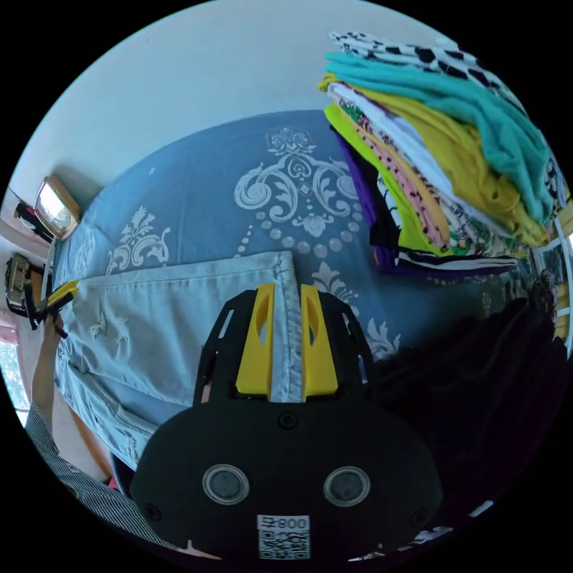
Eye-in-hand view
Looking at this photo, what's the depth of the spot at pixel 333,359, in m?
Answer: 0.070 m.
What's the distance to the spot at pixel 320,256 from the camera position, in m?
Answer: 0.214 m.
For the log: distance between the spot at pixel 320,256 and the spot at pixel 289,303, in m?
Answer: 0.074 m.
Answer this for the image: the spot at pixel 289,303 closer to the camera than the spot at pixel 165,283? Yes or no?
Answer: Yes.
